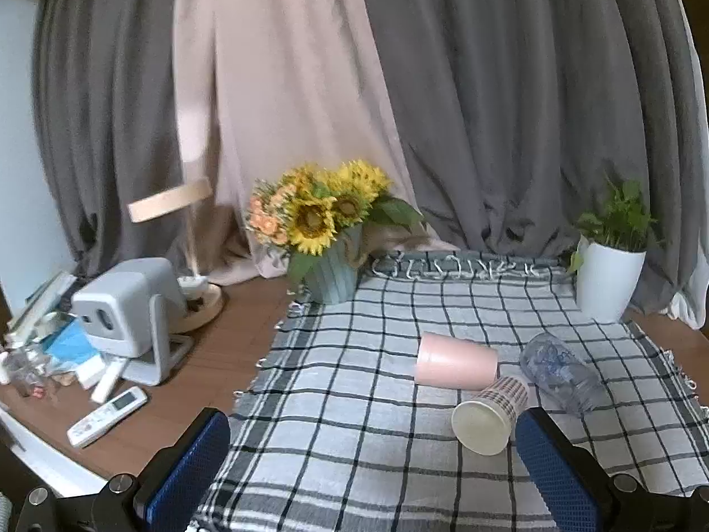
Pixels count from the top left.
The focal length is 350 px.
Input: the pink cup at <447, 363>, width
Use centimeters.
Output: 6.5 centimeters
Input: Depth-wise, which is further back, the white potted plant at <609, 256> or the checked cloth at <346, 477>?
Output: the white potted plant
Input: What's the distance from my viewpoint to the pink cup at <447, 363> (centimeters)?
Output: 43.6 centimeters
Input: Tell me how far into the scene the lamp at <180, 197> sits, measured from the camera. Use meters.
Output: 0.531 meters
